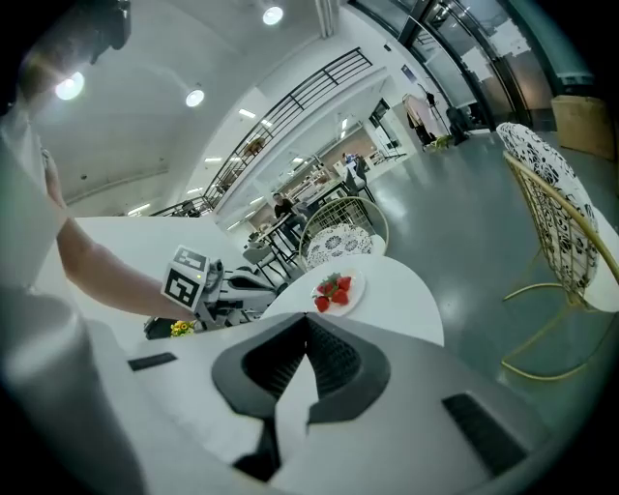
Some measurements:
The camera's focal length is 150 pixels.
1. Need depth of the point at (234,253) from the camera. (in m) Reply in plain English.
It's about 3.73 m away.
2. Need depth of the point at (211,183) from the camera. (in m) Reply in plain English.
It's about 4.88 m away.
3. Need depth of the point at (336,142) from the camera. (in m) Reply in plain English.
It's about 5.18 m away.
